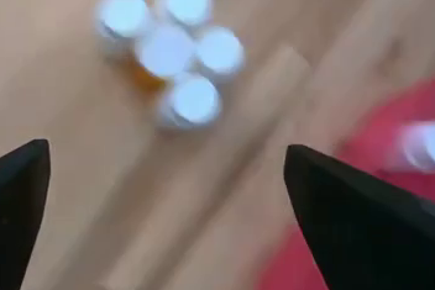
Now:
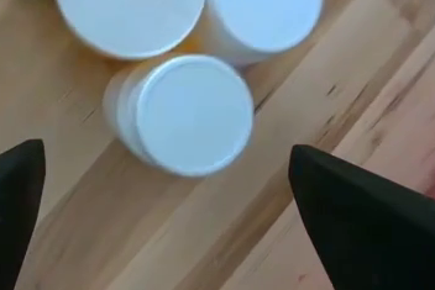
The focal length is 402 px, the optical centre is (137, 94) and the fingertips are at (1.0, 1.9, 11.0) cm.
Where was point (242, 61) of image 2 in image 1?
[215, 81]
